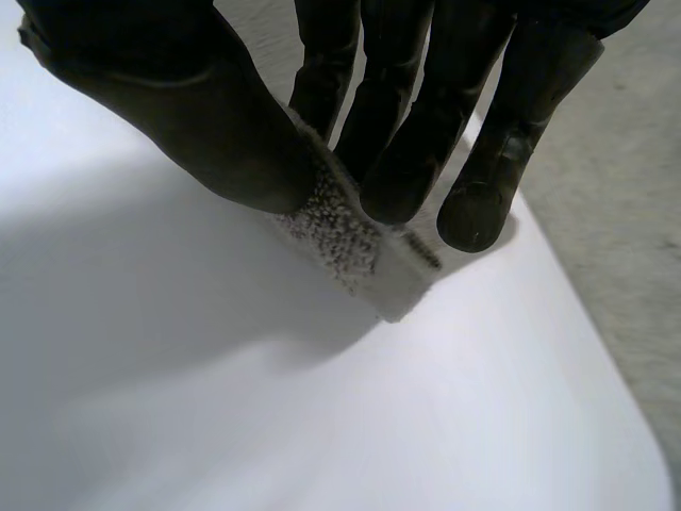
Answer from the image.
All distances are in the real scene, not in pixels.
Give me the direct distance from the spot at <581, 396> to the spot at <383, 442>. Answer in a sentence.
Answer:
A straight line from the spot at <581, 396> to the spot at <383, 442> would be 28.4 centimeters long.
I'm trying to figure out if the spot at <599, 70> or the spot at <383, 442> is closer to the camera. Which? Answer in a sentence.
Answer:
For the spot at <599, 70> versus the spot at <383, 442>, closer to the camera is the spot at <383, 442>.
Determine whether the spot at <179, 233> is positioned at a distance of less than 30 centimeters from the camera. (Y/N)
Answer:
Y
The spot at <581, 396> closer than the spot at <275, 329>? (Y/N)
Answer:
N
